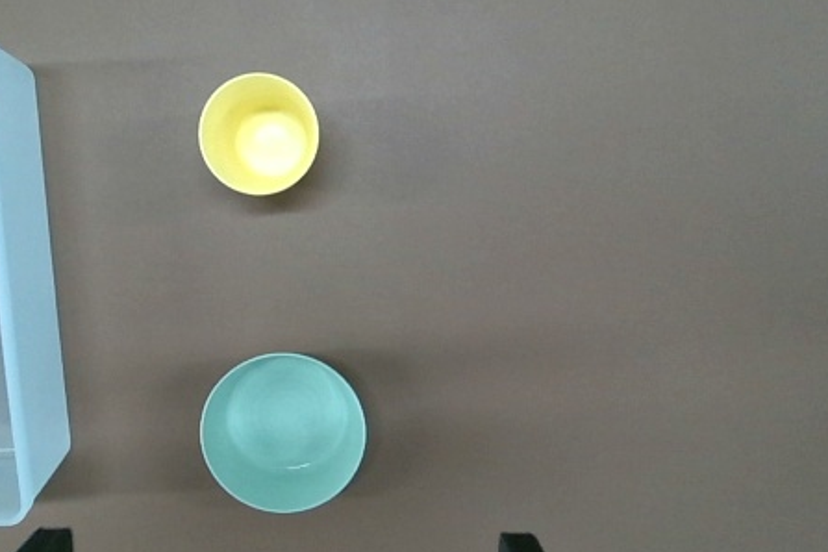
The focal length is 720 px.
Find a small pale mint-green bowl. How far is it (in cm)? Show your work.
Location: (282, 417)
Edge pixels: (200, 432), (365, 432)
Size in pixels = 365 - 200 = 165 px
Physical size ≈ 12.4 cm
Distance = focal length · physical size / size in pixels = 720 · 12.4 / 165 = 54.1 cm
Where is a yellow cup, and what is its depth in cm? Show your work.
Location: (258, 126)
Edge pixels: (216, 175), (301, 90)
Size in pixels = √((301 - 216)² + (175 - 90)²) = 120 px
Physical size ≈ 8.6 cm
Distance = focal length · physical size / size in pixels = 720 · 8.6 / 120 = 51.6 cm
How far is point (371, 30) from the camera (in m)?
0.53
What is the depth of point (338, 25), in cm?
53.0
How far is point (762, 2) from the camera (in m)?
0.53
